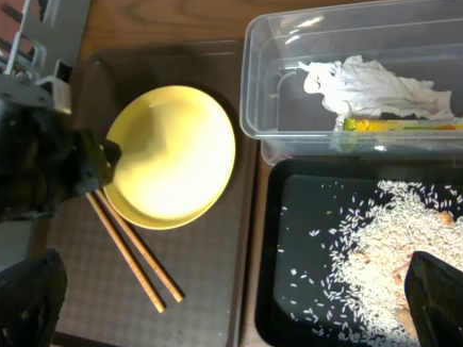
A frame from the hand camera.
Prompt: From the wrist camera view, is the black tray seen at column 296, row 193 on the gripper's left side? Yes or no?
Response: No

Prompt: I'd like the distance from the camera to the black tray seen at column 296, row 193. Reply in plain English.
Response: The black tray seen at column 296, row 193 sits about 39.5 centimeters away.

